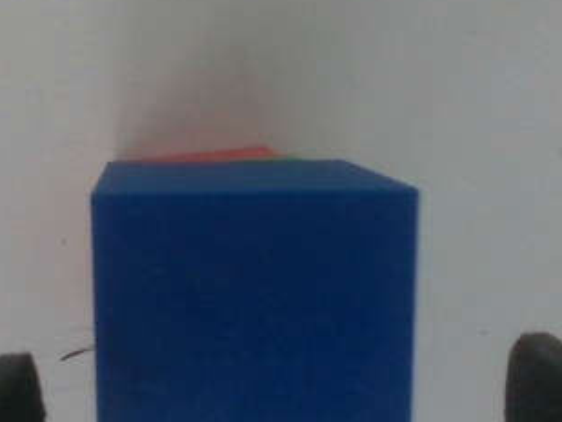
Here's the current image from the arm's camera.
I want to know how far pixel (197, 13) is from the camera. 250 millimeters.
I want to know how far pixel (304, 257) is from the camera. 172 millimeters.
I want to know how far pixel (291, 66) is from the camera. 257 millimeters.
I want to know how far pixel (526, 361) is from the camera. 113 millimeters.
